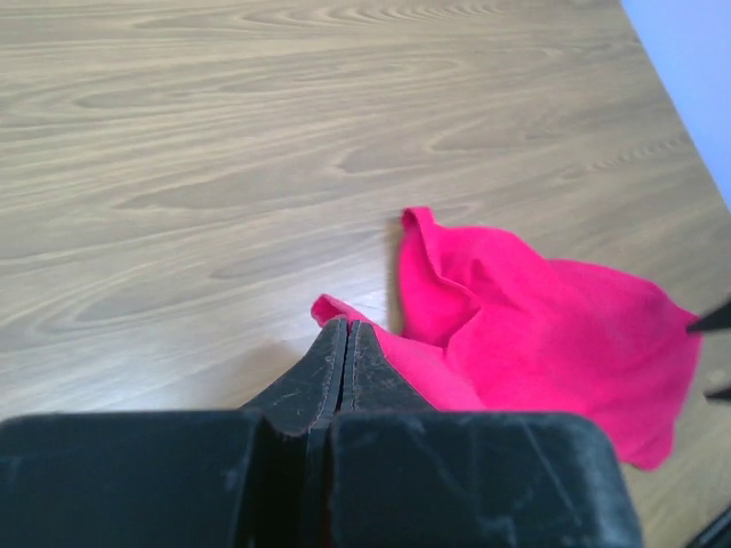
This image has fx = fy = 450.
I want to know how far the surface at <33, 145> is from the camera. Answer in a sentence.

The depth is 13.1 inches.

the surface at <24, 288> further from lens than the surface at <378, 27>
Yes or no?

no

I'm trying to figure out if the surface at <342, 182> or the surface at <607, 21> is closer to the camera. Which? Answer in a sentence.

I'd say the surface at <342, 182>.

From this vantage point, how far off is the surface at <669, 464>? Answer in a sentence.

The surface at <669, 464> sits about 18.2 inches away.

